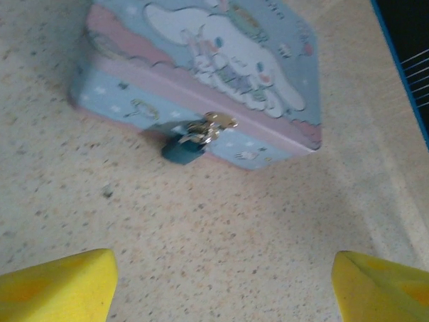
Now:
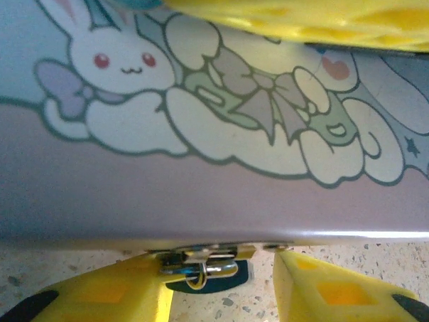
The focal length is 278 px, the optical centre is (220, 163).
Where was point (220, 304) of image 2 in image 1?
[197, 206]
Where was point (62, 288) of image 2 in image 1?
on the gripper
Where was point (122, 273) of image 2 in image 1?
on the gripper
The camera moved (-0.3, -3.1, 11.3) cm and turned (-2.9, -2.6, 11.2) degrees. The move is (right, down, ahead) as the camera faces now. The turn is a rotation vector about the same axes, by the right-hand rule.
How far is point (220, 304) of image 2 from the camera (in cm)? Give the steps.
Match in image 1: (197, 206)
Lens distortion: small
With the camera's turn undone = (197, 206) rotated by (2.9, 2.6, -11.2) degrees = (217, 194)
Parallax in y = 194 - 304 = -110 px
Pixels from centre = 194 - 163 = 31 px
Depth = (focal length * move down - pixels from centre * move ahead) / parallax = (278 * (-3.1) - 31 * 11.3) / (-110) = (-861.8 - 350.3) / (-110) = -1212.1 / (-110) = 11.0 cm
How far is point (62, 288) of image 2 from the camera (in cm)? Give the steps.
Match in image 1: it moves with the camera, so can't triangulate
Depth ≈ 6.5 cm
